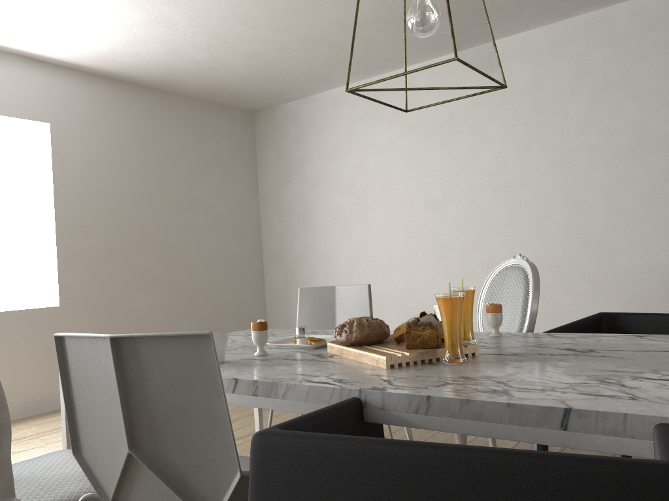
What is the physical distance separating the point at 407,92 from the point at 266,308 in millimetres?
2392

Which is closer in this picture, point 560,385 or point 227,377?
point 560,385

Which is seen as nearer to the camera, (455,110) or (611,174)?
(611,174)

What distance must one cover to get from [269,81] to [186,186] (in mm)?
1117

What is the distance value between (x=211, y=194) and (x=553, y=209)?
9.30 ft

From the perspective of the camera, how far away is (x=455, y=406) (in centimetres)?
102

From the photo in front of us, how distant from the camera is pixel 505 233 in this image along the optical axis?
4.13 m

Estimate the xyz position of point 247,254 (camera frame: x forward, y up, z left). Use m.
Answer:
(5.40, -0.03, 0.81)

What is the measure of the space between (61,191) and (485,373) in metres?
3.63

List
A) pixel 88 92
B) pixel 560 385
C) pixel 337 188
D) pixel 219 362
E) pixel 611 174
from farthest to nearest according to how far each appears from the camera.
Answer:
pixel 337 188, pixel 88 92, pixel 611 174, pixel 219 362, pixel 560 385

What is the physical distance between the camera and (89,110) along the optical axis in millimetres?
4232

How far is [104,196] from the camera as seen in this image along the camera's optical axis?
4.28 meters

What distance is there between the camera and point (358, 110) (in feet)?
16.0

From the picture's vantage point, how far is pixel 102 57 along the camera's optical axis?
3.98 m

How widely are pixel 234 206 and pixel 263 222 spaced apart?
0.37 m

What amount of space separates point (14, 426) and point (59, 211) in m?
1.42

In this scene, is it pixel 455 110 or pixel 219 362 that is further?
pixel 455 110

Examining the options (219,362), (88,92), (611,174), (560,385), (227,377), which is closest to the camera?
(560,385)

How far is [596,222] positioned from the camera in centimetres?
376

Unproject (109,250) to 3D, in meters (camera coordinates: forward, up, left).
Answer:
(4.28, 0.00, 1.66)

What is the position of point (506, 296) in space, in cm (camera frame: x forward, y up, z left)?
(222, -18, -66)

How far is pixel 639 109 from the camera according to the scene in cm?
360

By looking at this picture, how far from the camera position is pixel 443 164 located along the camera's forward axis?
441 cm
